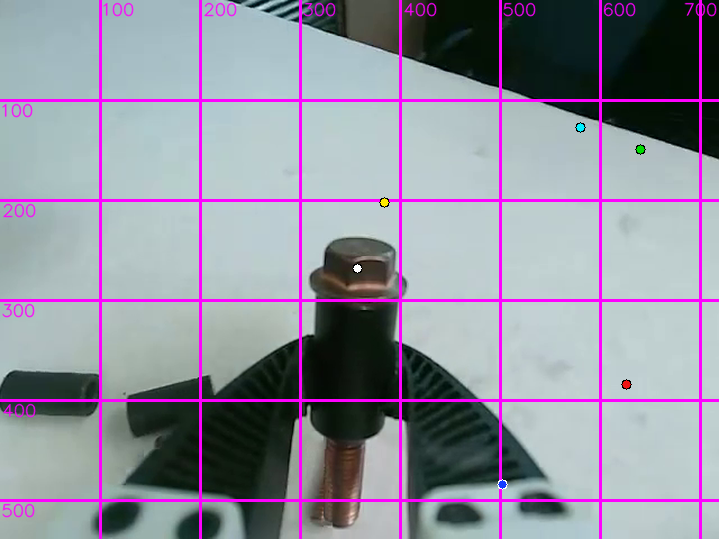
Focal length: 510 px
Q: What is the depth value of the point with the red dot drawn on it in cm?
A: 25.1 centimetres.
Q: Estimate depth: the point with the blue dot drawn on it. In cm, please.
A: 8.1 centimetres.
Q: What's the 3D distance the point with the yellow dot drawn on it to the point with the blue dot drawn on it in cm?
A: 26.5 centimetres.
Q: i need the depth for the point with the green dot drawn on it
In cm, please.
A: 40.1 centimetres.
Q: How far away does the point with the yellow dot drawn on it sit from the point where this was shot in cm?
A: 33.4 centimetres.
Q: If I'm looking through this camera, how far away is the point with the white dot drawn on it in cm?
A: 11.6 centimetres.
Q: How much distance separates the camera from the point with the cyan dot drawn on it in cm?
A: 41.9 centimetres.
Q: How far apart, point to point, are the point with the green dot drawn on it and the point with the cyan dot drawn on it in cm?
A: 5.0 centimetres.
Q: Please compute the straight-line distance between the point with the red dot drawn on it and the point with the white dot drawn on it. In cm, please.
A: 19.5 centimetres.
